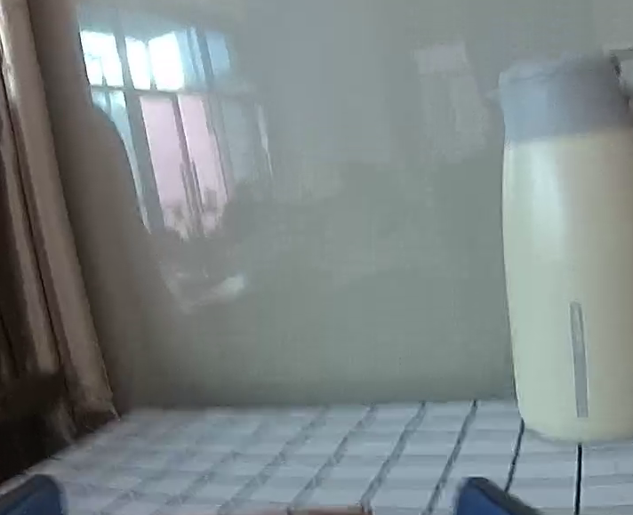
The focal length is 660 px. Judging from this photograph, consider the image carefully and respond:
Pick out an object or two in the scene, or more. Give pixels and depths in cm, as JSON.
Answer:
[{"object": "grey lid", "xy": [567, 100], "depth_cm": 42.2}]

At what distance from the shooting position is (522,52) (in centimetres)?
54.9

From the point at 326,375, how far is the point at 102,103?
39.9 cm

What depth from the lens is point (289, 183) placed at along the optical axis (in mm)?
651

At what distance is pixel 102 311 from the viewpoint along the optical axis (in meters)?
0.763

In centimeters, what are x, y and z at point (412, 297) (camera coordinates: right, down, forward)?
(9.0, 3.6, 61.5)

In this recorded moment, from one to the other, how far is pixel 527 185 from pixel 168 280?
0.420 meters

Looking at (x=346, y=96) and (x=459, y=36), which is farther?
(x=346, y=96)

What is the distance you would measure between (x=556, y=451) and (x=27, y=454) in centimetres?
55.2

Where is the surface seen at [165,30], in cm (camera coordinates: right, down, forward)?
(-15.9, -25.0, 68.3)

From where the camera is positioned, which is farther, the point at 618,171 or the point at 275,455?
the point at 275,455

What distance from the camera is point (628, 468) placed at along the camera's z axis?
0.385 meters

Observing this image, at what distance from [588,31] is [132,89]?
47.7 centimetres

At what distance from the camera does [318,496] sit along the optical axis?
0.438 m

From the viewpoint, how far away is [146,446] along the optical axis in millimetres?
593

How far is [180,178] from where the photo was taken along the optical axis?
0.698 metres

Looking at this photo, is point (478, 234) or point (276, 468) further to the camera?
point (478, 234)

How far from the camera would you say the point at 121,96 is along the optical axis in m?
0.716
